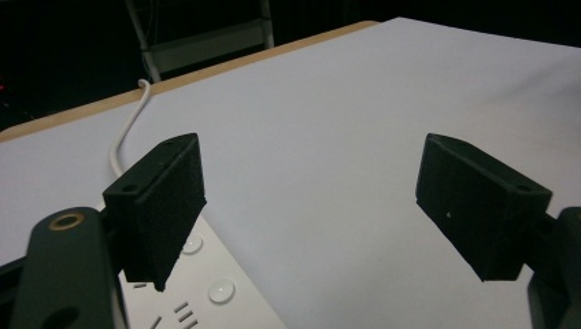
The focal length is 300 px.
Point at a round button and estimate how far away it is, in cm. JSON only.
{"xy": [221, 292], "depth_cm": 17.0}
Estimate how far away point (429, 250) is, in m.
0.216
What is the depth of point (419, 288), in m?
0.194
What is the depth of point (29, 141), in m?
0.383
